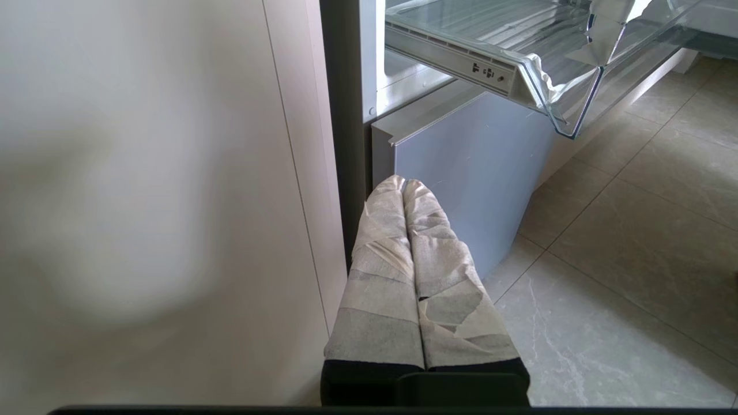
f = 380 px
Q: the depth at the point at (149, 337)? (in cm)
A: roughly 48.7 cm
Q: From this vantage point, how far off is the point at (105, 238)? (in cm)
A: roughly 38.0 cm
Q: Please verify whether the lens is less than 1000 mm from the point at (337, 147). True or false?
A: true
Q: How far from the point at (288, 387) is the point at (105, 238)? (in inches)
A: roughly 23.2 in
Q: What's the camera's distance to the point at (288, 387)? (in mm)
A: roughly 836 mm
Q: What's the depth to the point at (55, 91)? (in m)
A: roughly 0.293 m
